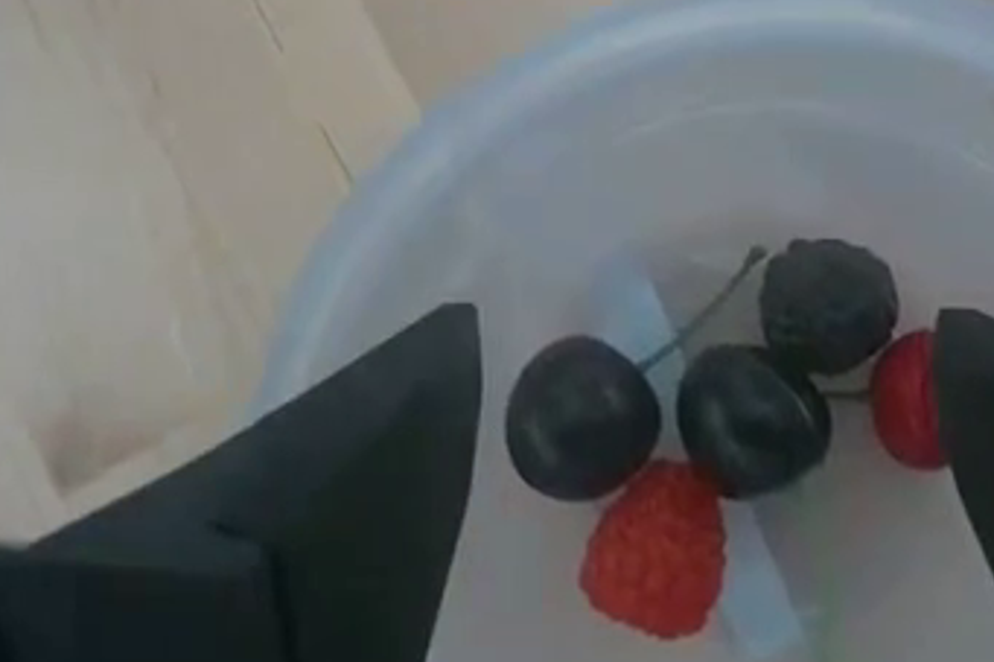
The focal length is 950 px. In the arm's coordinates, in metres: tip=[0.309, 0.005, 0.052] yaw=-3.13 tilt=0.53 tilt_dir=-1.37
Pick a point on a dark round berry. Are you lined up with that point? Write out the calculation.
Dark round berry: pixel (826, 296)
Going straight down, the gripper lands at: (730, 358)
Error right in the image ≈ 0.015 m
Error up in the image ≈ 0.011 m
Image right, in the arm's axes = (cos(yaw), sin(yaw)) = (cos(-3.13), sin(-3.13)) = (-1.000, -0.012)
Image up, in the arm's axes = (-sin(yaw), cos(yaw)) = (0.012, -1.000)
Move = error right * image right + error up * image up = 0.015 * (-1.000, -0.012) + 0.011 * (0.012, -1.000) = (-0.015, -0.011) m
Target = tip + move = (0.309, 0.005) + (-0.015, -0.011) = (0.294, -0.006) m
Distance to move = sqrt((-0.015)^2 + (-0.011)^2) = 0.019 m
Lined up (within 0.02 m)? 0.019 < 0.02, so yes
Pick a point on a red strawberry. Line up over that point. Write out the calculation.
Red strawberry: pixel (651, 573)
Going straight down, the gripper lands at: (730, 358)
Error right in the image ≈ -0.012 m
Error up in the image ≈ -0.033 m
Image right, in the arm's axes = (cos(yaw), sin(yaw)) = (cos(-3.13), sin(-3.13)) = (-1.000, -0.012)
Image up, in the arm's axes = (-sin(yaw), cos(yaw)) = (0.012, -1.000)
Move = error right * image right + error up * image up = -0.012 * (-1.000, -0.012) + (-0.033) * (0.012, -1.000) = (0.012, 0.033) m
Target = tip + move = (0.309, 0.005) + (0.012, 0.033) = (0.321, 0.038) m
Distance to move = sqrt(0.012^2 + 0.033^2) = 0.035 m
Lined up before the move (within 0.02 m)? 0.035 >= 0.02, so no
